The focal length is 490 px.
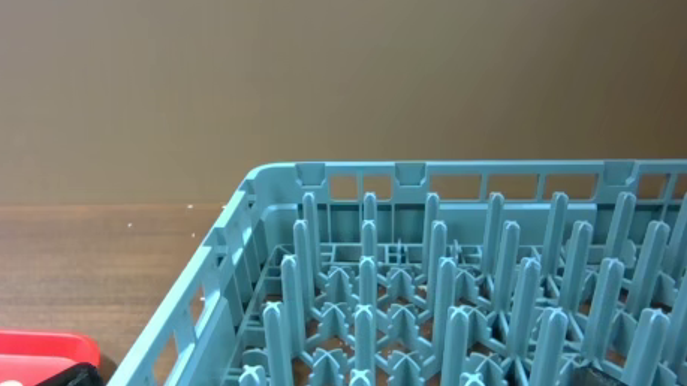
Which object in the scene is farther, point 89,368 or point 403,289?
point 403,289

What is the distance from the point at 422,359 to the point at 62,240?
0.449 m

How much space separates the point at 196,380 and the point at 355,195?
0.240 m

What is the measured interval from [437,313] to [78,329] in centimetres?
30.4

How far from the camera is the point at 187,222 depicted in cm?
59.3

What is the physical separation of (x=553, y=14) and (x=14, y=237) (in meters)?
0.672

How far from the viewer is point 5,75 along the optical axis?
0.598 metres

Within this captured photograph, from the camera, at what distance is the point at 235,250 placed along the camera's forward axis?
0.379 m

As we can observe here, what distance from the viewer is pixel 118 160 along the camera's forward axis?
0.635 m

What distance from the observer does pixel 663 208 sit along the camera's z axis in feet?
1.473

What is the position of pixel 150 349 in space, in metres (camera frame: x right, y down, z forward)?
(-0.096, 0.078, 0.236)

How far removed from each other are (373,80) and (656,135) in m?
0.345

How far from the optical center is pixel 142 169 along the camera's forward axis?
2.093 feet

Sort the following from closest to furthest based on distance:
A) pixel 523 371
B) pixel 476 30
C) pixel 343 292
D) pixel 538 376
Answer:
pixel 538 376, pixel 523 371, pixel 343 292, pixel 476 30

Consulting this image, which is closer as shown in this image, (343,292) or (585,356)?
(585,356)

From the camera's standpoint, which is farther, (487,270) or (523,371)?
(487,270)

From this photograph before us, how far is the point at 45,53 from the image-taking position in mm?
585

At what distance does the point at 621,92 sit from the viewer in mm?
566

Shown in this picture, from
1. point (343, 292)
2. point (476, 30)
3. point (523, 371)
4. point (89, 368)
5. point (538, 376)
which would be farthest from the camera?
point (476, 30)

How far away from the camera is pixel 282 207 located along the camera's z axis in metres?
0.475

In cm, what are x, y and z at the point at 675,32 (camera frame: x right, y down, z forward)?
(36.2, -17.5, 53.6)

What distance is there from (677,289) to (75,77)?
671mm

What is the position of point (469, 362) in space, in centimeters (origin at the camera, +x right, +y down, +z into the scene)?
(8.5, 11.4, 32.3)
